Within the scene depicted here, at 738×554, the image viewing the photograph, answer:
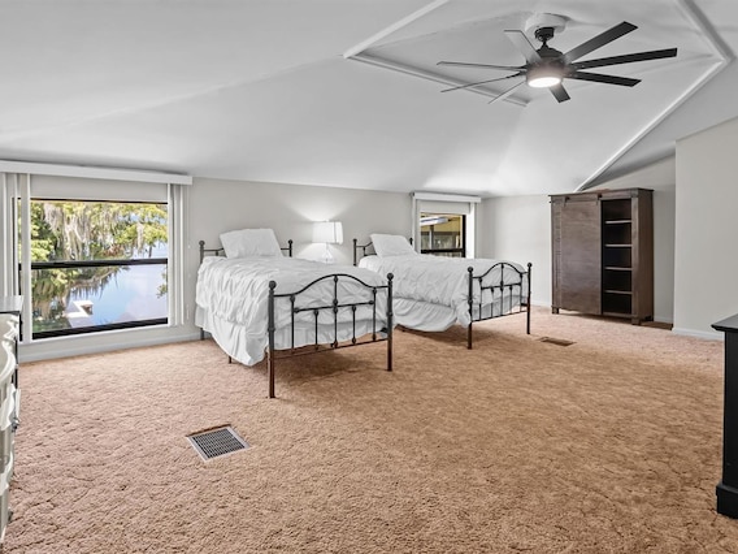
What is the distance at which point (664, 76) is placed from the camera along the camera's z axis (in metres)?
4.28

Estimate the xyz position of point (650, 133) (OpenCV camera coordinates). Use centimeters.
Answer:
(314, -160, 529)

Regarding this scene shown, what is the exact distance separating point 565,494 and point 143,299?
16.1 ft

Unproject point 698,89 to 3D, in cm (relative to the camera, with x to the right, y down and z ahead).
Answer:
(307, -175, 440)

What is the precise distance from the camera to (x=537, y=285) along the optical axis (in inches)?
298

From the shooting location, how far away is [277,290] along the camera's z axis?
11.4 ft

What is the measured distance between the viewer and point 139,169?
4760mm

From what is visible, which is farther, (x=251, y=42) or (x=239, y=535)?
(x=251, y=42)

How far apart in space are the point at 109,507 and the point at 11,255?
316cm

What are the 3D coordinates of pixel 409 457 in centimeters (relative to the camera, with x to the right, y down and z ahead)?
(21, 92, 245)

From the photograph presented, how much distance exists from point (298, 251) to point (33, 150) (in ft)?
9.18

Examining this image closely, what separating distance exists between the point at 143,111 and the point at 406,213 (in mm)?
3991

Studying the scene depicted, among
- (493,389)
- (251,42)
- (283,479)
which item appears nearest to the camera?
(283,479)

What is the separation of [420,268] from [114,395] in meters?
3.17

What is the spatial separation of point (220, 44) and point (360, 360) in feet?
8.81

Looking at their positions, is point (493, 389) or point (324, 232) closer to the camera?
point (493, 389)

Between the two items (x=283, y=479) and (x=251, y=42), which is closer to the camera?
(x=283, y=479)

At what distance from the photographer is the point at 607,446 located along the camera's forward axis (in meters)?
2.55

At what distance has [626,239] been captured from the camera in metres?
6.45

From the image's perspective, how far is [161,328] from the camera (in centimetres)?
505

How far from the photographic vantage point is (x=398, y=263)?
18.5 feet

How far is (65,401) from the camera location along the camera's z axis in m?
3.28

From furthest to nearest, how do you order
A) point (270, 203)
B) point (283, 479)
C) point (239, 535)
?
point (270, 203), point (283, 479), point (239, 535)
